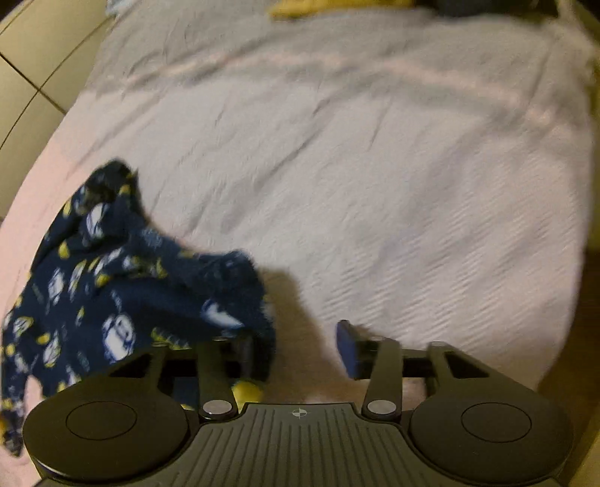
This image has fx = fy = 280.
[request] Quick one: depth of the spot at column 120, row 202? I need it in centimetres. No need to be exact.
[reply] 29
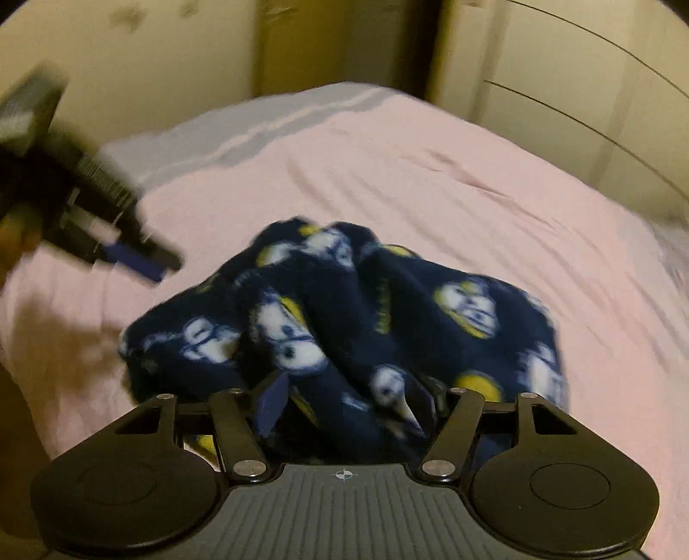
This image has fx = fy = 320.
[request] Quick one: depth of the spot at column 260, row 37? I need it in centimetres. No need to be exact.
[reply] 147
